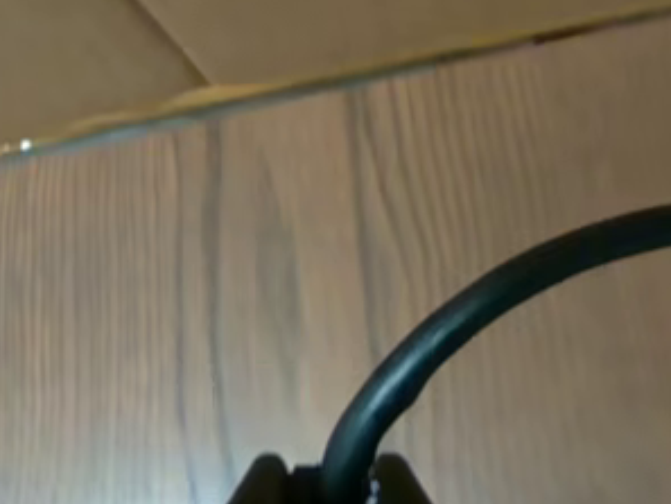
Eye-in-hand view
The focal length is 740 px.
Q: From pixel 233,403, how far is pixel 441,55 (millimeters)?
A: 176
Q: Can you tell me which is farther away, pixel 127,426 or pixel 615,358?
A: pixel 127,426
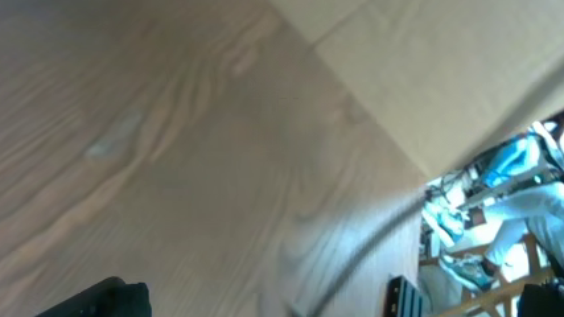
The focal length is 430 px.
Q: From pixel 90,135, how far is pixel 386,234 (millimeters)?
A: 490
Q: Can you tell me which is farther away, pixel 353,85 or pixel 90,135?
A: pixel 353,85
